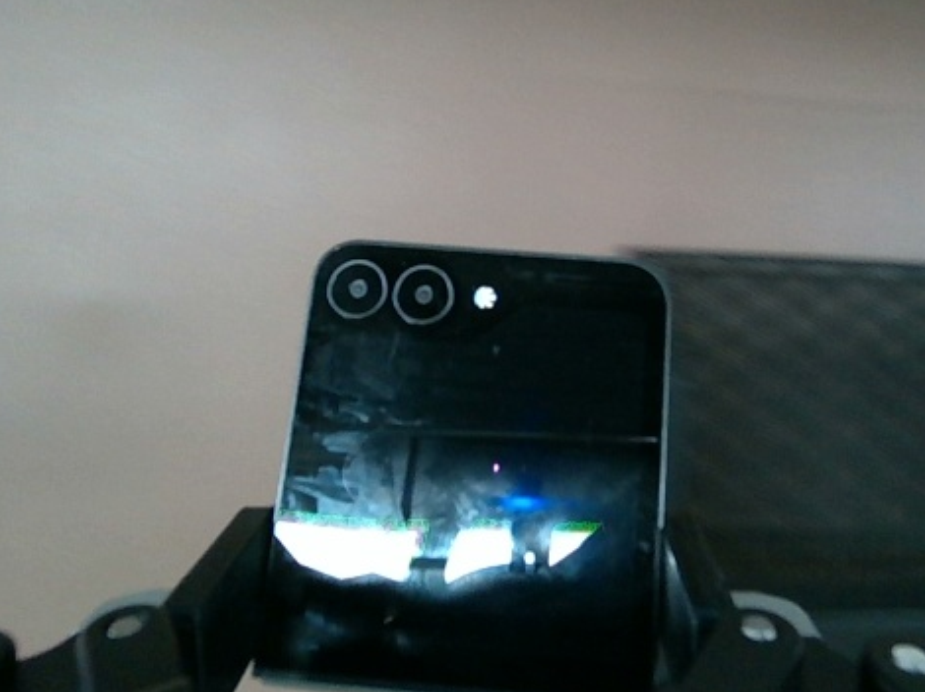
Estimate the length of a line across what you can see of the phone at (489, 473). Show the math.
Real span ≈ 7.1 cm
Opposite edges: (285, 453), (661, 491)
Span in the image = √((661 - 285)² + (491 - 453)²) = 378 px
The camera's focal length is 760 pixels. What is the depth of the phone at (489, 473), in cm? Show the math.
Distance = focal length · real span / span in the image = 760 · 7.1 / 378 = 14.3 cm
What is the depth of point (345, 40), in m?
0.417
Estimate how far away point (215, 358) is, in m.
0.414
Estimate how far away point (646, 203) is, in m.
0.433
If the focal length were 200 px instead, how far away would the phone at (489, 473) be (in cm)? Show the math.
Distance = focal length · real span / span in the image = 200 · 7.1 / 378 = 3.8 cm
